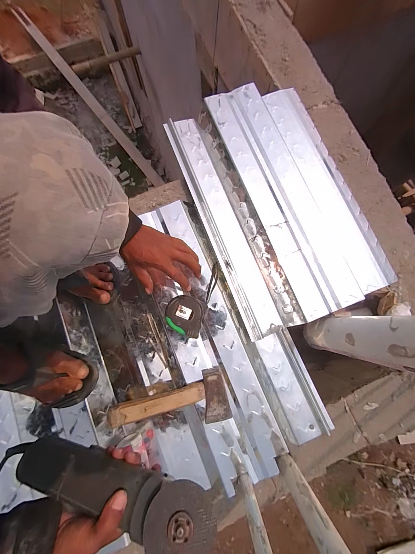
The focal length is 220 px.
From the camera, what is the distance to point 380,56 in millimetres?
1249

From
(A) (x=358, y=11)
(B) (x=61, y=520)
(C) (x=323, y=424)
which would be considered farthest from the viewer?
(A) (x=358, y=11)

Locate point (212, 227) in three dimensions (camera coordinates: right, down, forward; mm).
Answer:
(12, -123, 556)

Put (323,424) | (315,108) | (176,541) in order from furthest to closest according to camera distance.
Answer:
(315,108)
(323,424)
(176,541)

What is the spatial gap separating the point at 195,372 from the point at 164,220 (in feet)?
1.12

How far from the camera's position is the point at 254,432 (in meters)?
0.44

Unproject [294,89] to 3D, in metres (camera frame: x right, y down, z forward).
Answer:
(0.243, -0.523, 0.626)

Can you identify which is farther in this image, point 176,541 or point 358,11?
point 358,11

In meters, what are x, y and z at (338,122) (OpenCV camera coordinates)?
(0.363, -0.427, 0.622)

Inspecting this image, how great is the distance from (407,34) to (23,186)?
1888 mm

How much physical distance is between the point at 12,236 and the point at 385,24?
1.84 metres

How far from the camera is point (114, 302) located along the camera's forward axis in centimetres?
53.7

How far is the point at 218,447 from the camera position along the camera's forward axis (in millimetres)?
433

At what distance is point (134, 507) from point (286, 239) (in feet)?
1.68

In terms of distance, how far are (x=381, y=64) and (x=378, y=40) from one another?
0.16 m

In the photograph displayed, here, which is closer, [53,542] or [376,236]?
[53,542]

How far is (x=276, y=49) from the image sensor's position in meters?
0.67

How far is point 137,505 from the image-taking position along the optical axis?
29.0 centimetres

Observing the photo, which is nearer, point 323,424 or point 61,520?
point 61,520

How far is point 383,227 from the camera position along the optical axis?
567mm

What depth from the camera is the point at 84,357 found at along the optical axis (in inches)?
18.25

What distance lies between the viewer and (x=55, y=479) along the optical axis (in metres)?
0.30

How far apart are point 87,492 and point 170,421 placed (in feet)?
0.67
